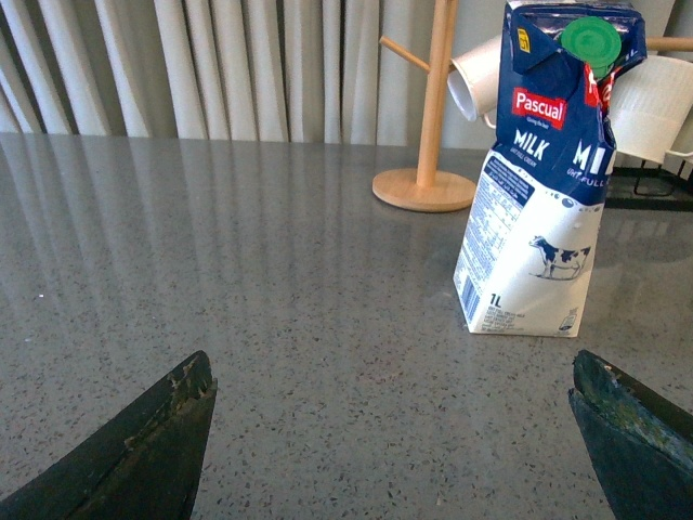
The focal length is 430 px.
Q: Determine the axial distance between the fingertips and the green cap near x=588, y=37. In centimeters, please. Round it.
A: approx. 17 centimeters
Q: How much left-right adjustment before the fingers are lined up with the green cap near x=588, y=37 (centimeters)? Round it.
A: 11 centimeters to the right
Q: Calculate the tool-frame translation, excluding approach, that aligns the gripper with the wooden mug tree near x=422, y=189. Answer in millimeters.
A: 82 millimeters to the right, 106 millimeters down
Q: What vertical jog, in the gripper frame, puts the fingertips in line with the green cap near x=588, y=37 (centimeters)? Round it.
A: 6 centimeters up
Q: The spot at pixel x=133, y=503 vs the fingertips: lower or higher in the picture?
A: lower
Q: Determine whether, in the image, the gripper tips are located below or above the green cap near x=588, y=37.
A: below
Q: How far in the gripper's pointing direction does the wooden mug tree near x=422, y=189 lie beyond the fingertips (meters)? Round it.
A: approx. 0.41 meters
